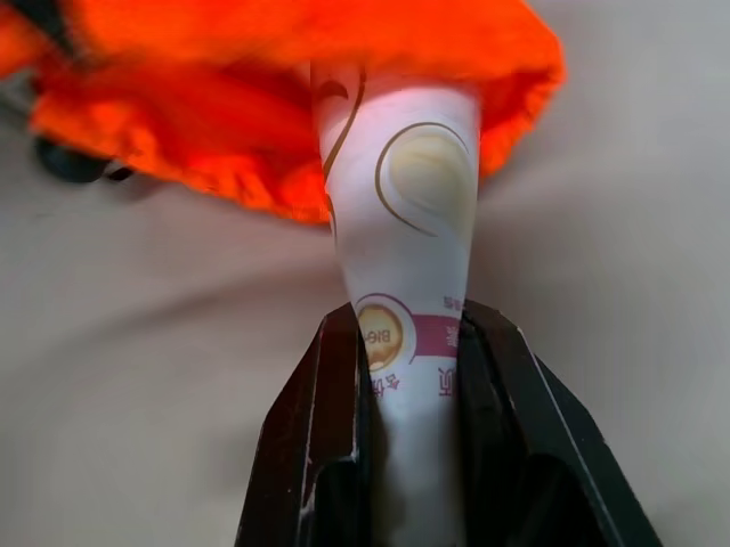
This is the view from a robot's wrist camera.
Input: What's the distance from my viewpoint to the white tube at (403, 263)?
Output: 72 mm
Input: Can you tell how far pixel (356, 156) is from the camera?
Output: 78 mm
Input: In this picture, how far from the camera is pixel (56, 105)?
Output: 99 mm
